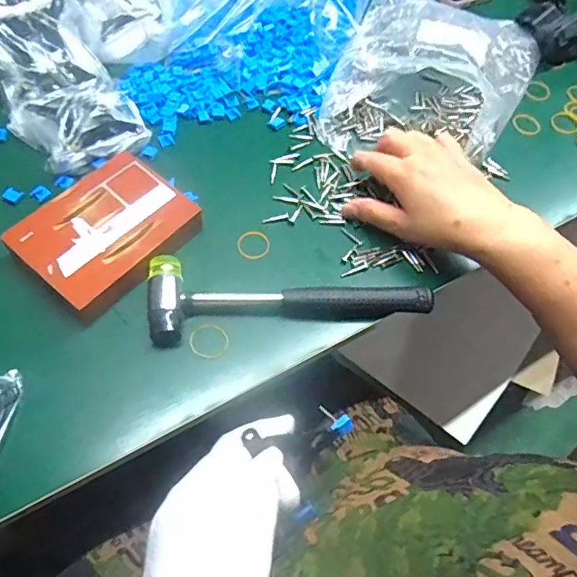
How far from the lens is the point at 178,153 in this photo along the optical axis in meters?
0.516

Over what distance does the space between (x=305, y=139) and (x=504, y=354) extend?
17.57 inches

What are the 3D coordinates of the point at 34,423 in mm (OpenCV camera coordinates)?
(-193, 102, 378)

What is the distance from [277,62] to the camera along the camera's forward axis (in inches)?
22.99

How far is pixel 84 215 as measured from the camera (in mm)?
434

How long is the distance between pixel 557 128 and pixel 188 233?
0.445 metres

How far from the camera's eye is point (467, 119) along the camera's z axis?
0.575 metres

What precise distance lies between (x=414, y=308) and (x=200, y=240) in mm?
205

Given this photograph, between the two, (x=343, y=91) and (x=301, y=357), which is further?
(x=343, y=91)

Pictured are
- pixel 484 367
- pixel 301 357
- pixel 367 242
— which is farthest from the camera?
pixel 484 367

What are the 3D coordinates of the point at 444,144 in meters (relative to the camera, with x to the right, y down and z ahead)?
(0.143, -0.133, 0.478)

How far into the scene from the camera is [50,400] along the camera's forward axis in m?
0.389

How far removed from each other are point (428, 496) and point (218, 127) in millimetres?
416

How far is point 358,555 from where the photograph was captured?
25.7cm

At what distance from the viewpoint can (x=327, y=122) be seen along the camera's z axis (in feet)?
1.821

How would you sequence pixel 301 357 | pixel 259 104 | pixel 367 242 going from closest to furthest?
pixel 301 357, pixel 367 242, pixel 259 104

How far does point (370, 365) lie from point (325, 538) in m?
0.594

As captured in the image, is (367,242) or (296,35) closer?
(367,242)

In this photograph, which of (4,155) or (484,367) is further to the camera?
(484,367)

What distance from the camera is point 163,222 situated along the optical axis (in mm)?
440

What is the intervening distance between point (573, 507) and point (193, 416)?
25.7 centimetres

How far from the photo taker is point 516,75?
609 mm

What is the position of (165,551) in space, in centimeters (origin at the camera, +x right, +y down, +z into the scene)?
(-7.0, 14.9, 28.3)
